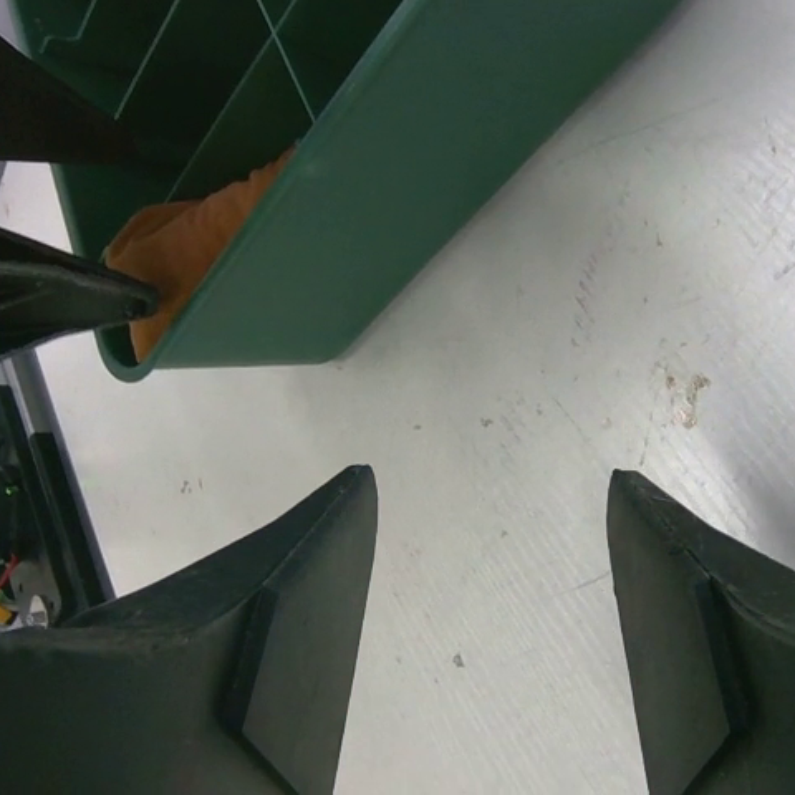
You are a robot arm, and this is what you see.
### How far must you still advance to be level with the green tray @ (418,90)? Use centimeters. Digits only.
9.5

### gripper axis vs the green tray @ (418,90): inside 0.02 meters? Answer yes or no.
No

